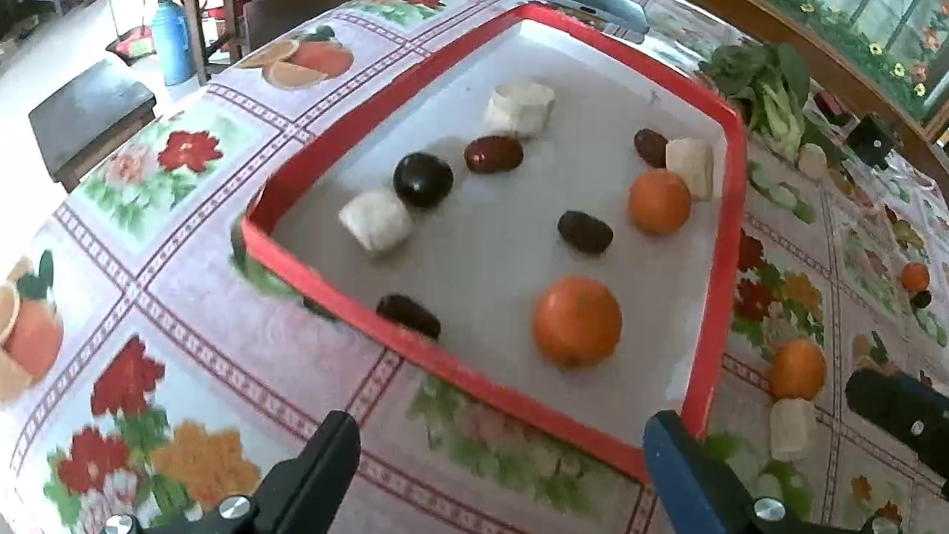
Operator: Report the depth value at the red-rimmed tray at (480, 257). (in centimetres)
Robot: roughly 20.1 centimetres
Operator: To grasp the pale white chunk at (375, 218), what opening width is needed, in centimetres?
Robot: roughly 2.4 centimetres
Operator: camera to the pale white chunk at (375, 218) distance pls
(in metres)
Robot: roughly 0.173 metres
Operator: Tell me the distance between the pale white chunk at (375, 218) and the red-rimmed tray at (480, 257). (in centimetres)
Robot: roughly 5.2 centimetres
